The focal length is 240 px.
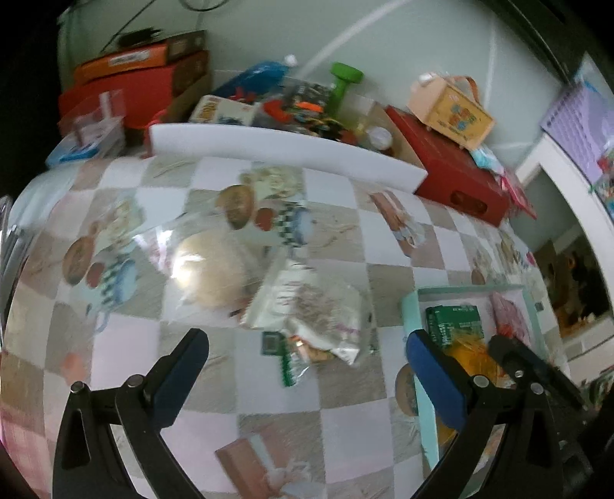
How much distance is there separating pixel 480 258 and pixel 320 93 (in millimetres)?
444

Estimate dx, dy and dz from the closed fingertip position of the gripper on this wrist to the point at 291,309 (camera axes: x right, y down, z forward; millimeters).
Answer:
(-9, -6, 16)

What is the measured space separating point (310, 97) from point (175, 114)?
273mm

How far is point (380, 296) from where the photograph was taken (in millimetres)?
221

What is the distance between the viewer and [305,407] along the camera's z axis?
0.502ft

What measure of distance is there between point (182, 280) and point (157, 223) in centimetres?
9.3

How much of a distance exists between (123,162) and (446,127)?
0.65 meters

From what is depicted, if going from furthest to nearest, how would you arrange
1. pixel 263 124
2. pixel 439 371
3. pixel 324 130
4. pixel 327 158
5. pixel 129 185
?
pixel 324 130
pixel 263 124
pixel 327 158
pixel 129 185
pixel 439 371

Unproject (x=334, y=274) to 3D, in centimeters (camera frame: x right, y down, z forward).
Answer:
(2.7, 1.0, 21.9)

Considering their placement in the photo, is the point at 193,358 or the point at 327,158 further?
the point at 327,158

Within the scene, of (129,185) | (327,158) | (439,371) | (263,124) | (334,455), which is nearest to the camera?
(439,371)

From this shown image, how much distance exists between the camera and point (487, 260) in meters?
0.31

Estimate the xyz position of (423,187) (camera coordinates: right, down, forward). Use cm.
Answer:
(22.0, -14.4, 38.7)

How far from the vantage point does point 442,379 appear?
0.232 feet

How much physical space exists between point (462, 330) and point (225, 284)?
22.2cm

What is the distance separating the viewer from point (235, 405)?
0.14 meters

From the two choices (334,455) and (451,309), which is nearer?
(334,455)

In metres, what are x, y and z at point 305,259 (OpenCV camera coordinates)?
(-0.001, -0.004, 0.217)

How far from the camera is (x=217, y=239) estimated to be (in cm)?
15.7

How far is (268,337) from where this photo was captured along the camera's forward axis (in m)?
0.17

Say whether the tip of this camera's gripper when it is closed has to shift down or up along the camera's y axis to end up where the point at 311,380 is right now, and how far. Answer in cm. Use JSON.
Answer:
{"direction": "down", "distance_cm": 5.4}

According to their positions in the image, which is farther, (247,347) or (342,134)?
(342,134)

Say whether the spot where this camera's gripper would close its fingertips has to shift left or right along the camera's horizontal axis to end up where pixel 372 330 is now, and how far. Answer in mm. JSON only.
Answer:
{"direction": "right", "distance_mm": 60}

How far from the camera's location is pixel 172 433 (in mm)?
114

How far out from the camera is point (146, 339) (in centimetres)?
14.3

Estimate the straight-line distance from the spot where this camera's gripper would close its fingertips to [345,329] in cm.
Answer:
3.4

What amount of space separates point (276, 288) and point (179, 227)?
0.08m
